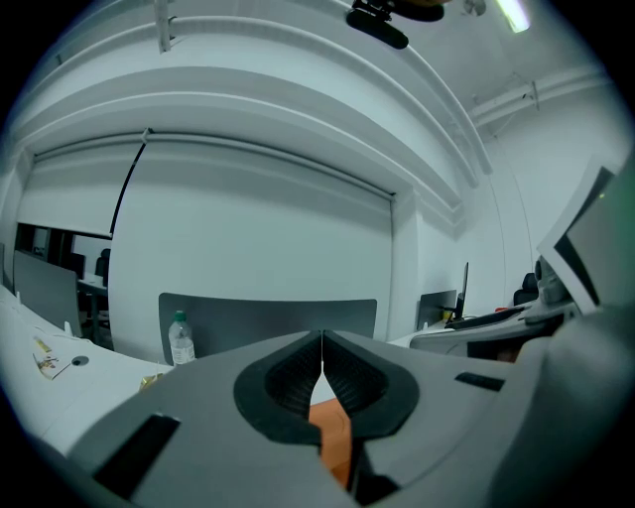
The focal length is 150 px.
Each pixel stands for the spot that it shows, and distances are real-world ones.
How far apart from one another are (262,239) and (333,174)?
2.090 feet

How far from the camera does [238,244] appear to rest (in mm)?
679

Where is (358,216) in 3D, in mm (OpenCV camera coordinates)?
(273, -275, 1016)

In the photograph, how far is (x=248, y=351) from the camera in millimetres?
69

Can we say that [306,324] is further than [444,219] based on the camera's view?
No

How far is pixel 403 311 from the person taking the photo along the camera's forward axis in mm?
976

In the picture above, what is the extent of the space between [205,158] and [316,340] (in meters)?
1.008

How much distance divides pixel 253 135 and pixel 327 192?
0.564 meters

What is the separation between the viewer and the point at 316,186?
891 mm

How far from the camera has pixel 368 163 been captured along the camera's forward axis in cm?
86.5

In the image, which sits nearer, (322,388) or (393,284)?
(322,388)

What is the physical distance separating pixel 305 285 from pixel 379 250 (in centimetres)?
62.3

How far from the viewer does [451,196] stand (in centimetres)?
131.0

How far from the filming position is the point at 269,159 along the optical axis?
2.549 ft

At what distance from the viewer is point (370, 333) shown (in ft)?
2.111

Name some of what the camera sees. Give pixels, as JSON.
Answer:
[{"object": "orange box", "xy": [337, 441]}]

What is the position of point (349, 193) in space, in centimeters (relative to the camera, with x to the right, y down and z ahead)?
(21.1, -43.6, 100.2)

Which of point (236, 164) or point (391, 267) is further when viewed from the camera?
point (391, 267)
